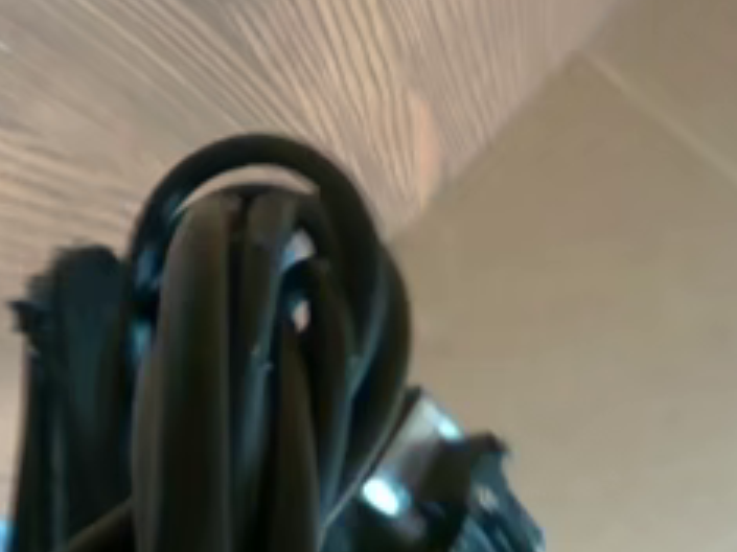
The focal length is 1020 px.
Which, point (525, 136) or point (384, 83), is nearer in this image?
point (384, 83)

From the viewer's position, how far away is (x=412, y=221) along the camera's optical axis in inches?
37.92

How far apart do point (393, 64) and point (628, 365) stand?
0.385 metres

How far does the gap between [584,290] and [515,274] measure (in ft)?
0.199

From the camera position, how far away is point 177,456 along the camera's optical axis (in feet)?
0.273

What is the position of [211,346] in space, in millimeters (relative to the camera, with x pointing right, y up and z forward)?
(-14, -6, 89)

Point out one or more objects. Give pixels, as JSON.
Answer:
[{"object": "looped cords", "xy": [252, 396]}]

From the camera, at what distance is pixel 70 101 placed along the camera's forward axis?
1.387 feet

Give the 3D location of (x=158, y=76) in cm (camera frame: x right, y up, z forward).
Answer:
(-9.6, 9.0, 46.2)

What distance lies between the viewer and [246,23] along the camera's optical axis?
0.488 metres

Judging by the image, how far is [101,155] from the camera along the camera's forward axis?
470 millimetres

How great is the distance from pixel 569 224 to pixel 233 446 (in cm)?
87.7

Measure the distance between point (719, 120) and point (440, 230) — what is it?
250mm

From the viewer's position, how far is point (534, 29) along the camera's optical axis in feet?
2.717

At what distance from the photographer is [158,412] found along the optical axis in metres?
0.086

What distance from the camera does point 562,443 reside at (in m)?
0.911
